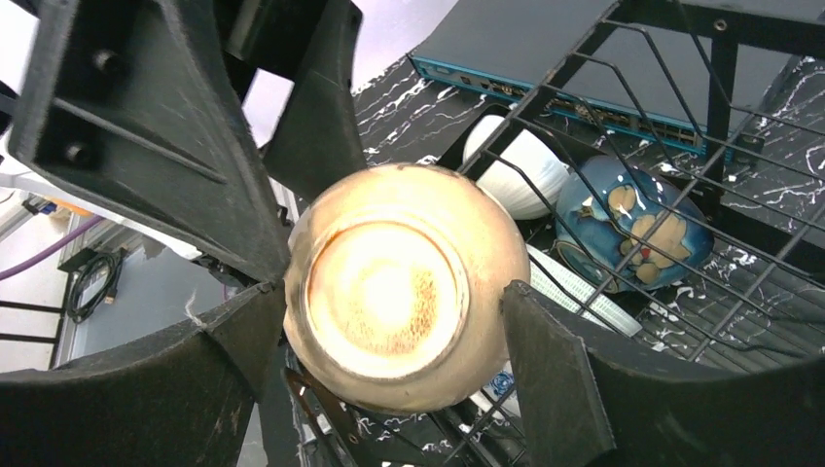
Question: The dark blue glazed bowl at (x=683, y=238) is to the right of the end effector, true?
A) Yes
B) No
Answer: A)

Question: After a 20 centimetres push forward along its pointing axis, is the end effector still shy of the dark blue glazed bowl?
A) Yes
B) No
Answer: B)

